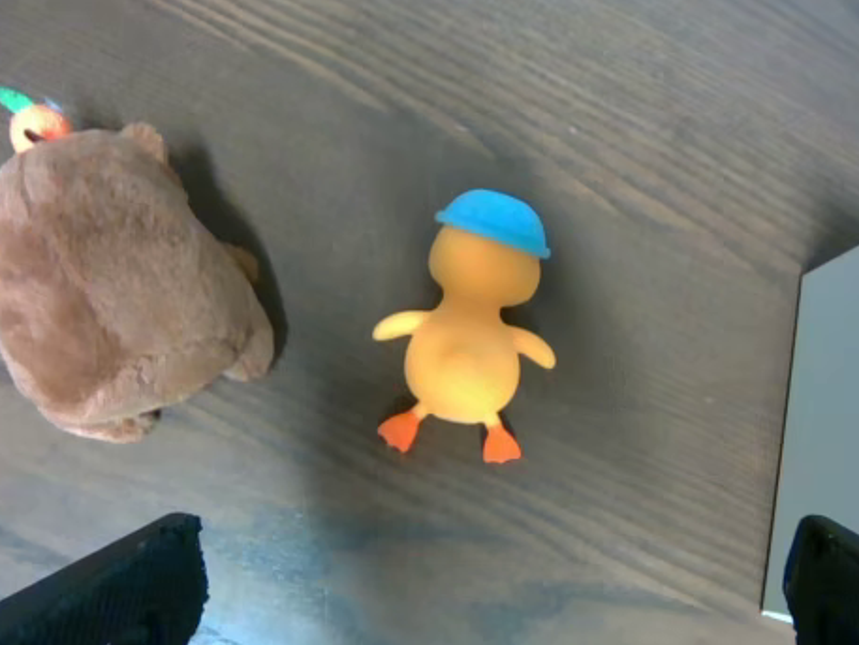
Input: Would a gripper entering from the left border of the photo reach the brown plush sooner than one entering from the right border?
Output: yes
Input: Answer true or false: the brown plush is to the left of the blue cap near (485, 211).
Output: true
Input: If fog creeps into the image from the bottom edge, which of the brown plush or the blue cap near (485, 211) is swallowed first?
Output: the brown plush
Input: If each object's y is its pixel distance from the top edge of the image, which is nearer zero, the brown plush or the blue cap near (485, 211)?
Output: the blue cap
